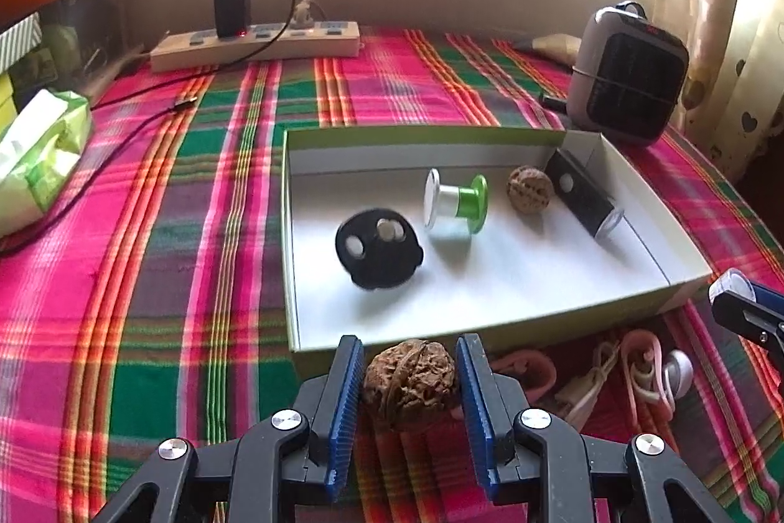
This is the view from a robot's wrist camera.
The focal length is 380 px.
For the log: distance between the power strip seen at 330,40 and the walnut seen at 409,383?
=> 38.8 centimetres
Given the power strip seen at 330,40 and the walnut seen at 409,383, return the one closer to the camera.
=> the walnut
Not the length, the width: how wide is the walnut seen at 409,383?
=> 2.9 centimetres
